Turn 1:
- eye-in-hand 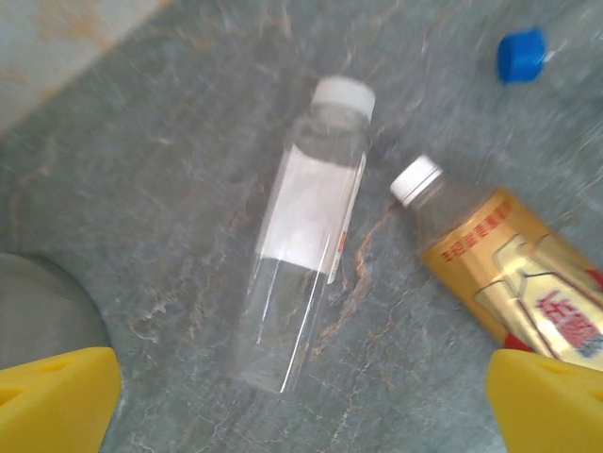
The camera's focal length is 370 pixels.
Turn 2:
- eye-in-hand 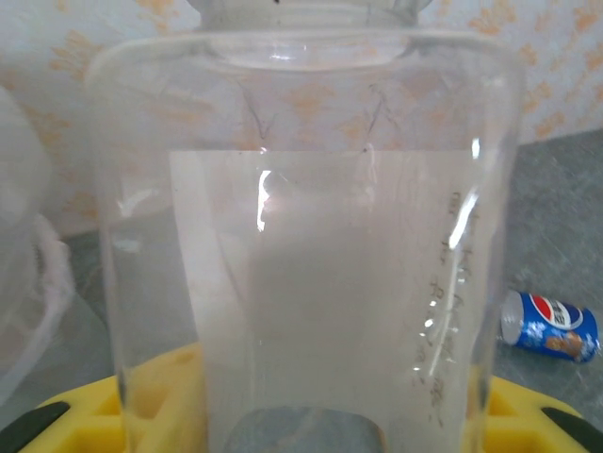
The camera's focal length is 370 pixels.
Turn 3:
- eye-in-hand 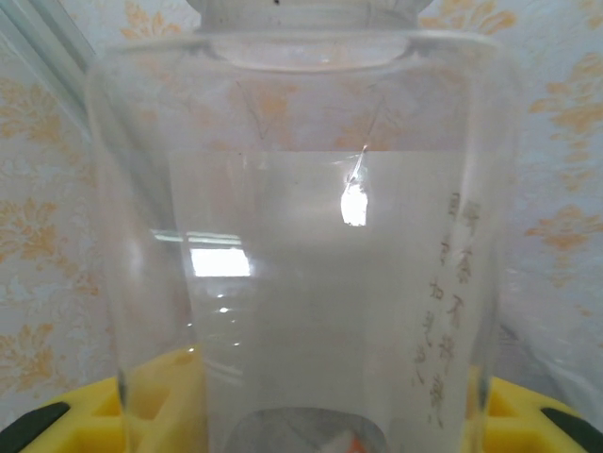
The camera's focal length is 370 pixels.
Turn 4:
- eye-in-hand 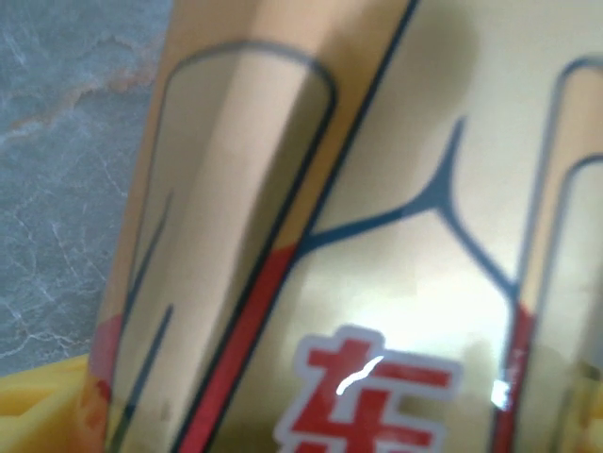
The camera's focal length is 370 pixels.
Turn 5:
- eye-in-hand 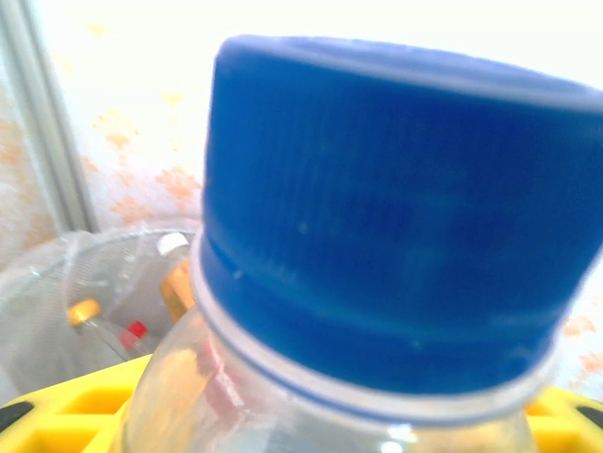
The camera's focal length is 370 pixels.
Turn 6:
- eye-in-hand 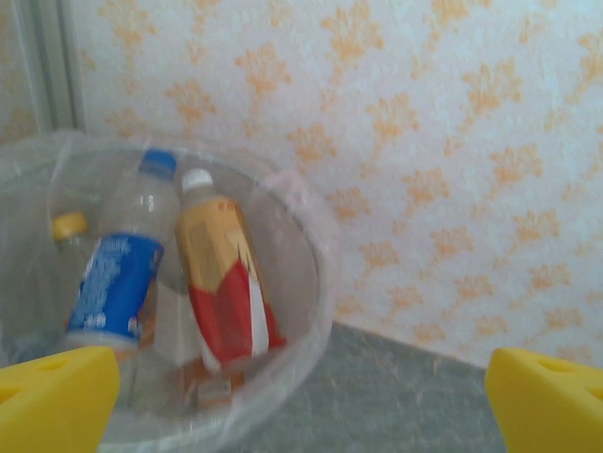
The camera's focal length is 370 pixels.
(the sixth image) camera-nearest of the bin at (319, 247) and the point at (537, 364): The point at (537, 364).
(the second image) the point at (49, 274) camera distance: 23.3 cm.
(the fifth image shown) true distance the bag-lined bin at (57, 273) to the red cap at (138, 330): 12.3 cm.
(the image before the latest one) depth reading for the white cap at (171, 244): 41.1 cm.
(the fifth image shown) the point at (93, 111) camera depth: 42.8 cm.
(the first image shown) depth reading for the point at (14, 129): 33.7 cm.
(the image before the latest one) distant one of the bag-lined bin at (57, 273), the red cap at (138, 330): The red cap.
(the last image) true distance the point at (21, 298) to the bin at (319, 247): 25.9 cm.
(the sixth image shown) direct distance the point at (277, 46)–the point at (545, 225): 36.6 cm.
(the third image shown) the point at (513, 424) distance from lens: 5.8 cm.
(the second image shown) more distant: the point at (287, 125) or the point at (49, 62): The point at (49, 62).
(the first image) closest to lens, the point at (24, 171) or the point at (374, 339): The point at (374, 339).
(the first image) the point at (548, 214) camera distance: 25.2 cm.
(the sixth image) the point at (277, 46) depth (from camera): 36.0 cm.
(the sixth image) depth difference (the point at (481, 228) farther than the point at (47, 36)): 9.4 cm.
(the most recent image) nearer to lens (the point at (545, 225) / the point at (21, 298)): The point at (21, 298).
